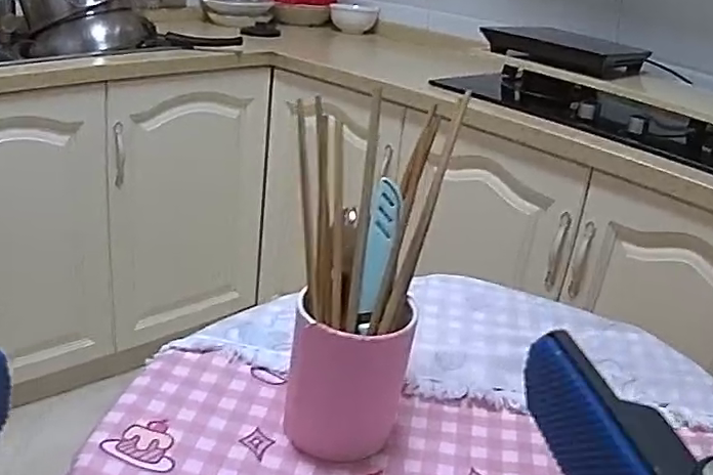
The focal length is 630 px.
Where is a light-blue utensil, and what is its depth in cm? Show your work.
Position in the image: (387, 197)
Opposite edges: (371, 315), (390, 178)
Apparent span = √((390 − 371)² + (315 − 178)²) = 138 px
Actual span ≈ 9.7 cm
Depth = focal length × actual span / apparent span = 630 × 9.7 / 138 = 44.3 cm
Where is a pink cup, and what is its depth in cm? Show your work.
Position in the image: (341, 405)
Opposite edges: (289, 370), (403, 385)
Apparent span = √((403 − 289)² + (385 − 370)²) = 115 px
Actual span ≈ 7.6 cm
Depth = focal length × actual span / apparent span = 630 × 7.6 / 115 = 41.6 cm
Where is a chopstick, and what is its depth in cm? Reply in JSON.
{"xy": [392, 303], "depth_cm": 41.2}
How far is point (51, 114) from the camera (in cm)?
117.8
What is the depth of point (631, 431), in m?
0.078
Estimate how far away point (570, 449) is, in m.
0.090
